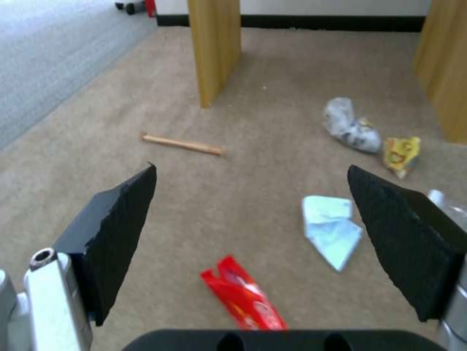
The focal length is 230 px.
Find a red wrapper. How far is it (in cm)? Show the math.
Position in the image: (243, 300)
Edges: (229, 312), (259, 287)
Span in pixels = √((259 − 229)² + (312 − 287)²) = 39 px
Physical span ≈ 5.9 cm
Depth = focal length × physical span ÷ span in pixels = 230 × 5.9 ÷ 39 = 34.8 cm
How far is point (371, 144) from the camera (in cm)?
54.8
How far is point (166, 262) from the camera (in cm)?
44.7
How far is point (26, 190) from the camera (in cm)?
60.6
